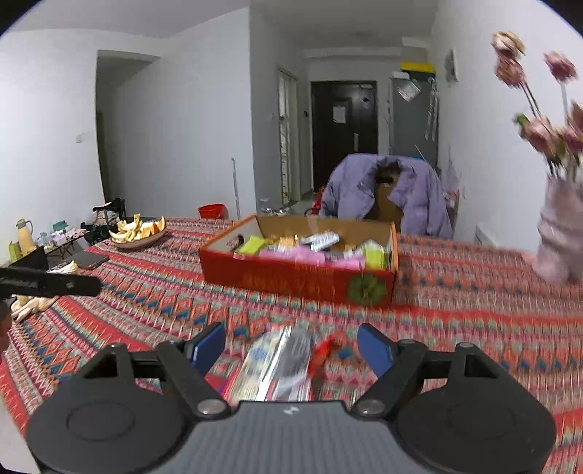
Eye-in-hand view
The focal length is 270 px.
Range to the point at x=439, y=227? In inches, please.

Around 43.9 inches

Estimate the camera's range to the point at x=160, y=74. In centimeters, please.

Around 257.9 centimeters

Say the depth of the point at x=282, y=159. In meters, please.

Around 3.604 meters

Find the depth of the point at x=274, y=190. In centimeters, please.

Around 344.1 centimeters

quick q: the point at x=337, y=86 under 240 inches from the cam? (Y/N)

Y

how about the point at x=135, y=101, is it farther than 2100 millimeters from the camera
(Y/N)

Y

